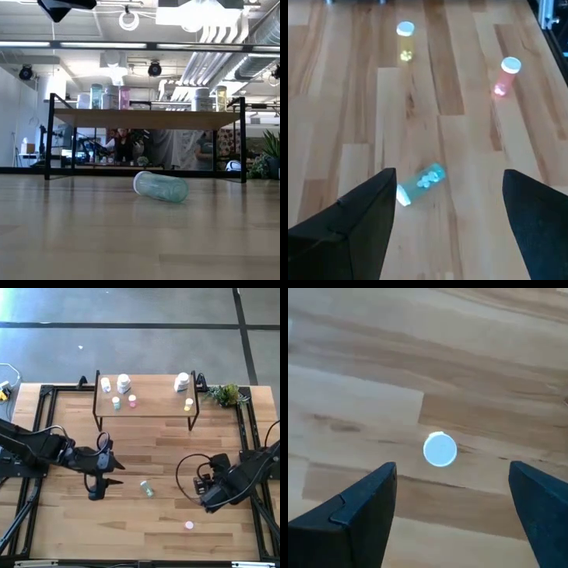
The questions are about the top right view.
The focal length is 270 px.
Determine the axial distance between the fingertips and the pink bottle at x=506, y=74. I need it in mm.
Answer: That'd be 294 millimetres.
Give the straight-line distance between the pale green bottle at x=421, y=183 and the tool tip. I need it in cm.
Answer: Distance is 22.4 centimetres.
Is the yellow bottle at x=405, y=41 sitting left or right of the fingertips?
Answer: The answer is left.
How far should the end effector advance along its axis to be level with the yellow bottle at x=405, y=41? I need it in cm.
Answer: About 37.1 centimetres along the axis.
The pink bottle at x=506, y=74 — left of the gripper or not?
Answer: Nope.
